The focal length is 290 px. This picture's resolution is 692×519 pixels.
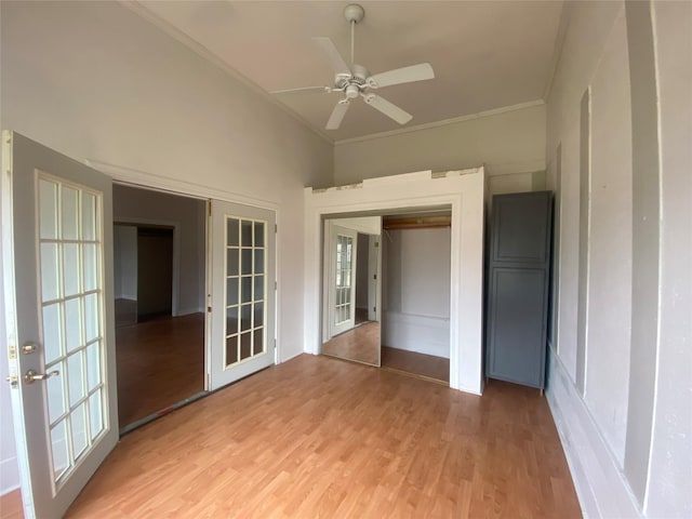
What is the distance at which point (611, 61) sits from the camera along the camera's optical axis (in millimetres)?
1463

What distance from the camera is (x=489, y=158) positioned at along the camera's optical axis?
13.1 ft

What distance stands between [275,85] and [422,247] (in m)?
2.96

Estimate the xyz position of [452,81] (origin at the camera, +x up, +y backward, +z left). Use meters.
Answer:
(2.05, -3.33, -1.23)

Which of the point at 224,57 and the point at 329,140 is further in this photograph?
the point at 329,140

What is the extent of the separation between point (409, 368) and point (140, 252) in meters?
6.91

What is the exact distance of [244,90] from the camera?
11.0 ft

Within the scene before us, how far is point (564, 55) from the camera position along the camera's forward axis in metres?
2.60

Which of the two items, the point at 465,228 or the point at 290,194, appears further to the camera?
the point at 290,194

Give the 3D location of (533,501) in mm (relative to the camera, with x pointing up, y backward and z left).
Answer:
(-1485, -1777, -1153)

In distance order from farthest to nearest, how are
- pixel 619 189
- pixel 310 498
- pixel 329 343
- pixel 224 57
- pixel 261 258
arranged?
pixel 329 343, pixel 261 258, pixel 224 57, pixel 310 498, pixel 619 189

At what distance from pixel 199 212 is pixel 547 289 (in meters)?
7.30

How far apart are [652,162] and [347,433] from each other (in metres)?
2.55

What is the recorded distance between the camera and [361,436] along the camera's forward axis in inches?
95.0

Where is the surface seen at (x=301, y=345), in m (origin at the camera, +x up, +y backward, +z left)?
(-1.30, -4.39, 0.68)

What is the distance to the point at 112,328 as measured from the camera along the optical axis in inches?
87.0

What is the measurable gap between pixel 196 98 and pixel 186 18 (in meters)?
0.62

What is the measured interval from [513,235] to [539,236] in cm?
23

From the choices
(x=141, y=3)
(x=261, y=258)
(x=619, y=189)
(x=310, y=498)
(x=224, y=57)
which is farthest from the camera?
(x=261, y=258)

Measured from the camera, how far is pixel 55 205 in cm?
170

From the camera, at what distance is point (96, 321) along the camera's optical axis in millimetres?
2045

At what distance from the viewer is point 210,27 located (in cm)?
259

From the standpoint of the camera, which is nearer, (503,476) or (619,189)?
(619,189)
